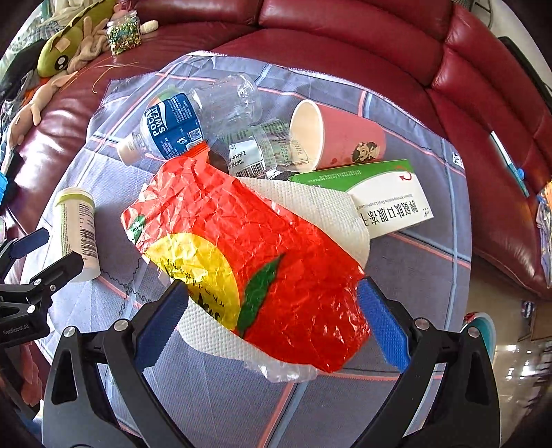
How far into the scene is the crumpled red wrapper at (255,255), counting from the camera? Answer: Roughly 11.2 cm
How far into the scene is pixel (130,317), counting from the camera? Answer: Roughly 15.2 cm
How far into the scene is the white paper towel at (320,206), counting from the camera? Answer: Roughly 15.1 cm
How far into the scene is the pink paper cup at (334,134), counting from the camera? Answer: Roughly 16.2 cm
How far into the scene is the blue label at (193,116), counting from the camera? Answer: Roughly 17.2 cm
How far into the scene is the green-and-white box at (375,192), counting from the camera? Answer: Roughly 17.7 cm
